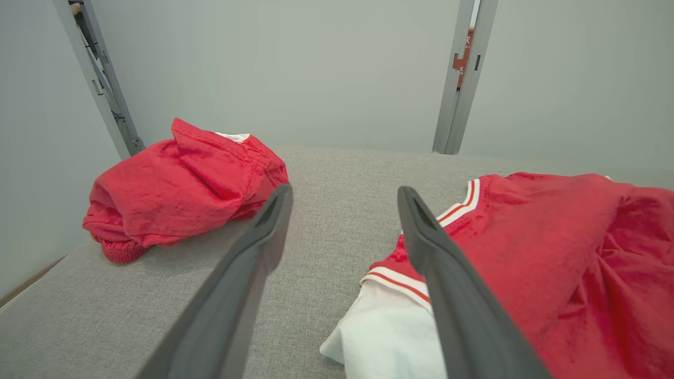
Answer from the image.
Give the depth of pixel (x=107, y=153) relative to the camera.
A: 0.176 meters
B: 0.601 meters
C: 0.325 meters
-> B
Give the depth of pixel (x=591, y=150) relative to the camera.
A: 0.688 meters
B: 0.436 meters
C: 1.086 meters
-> A
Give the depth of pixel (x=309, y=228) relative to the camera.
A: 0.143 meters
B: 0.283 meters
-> B
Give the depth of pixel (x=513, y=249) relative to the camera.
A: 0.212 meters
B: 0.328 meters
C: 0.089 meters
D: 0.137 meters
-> A
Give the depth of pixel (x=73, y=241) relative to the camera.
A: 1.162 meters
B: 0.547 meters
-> B
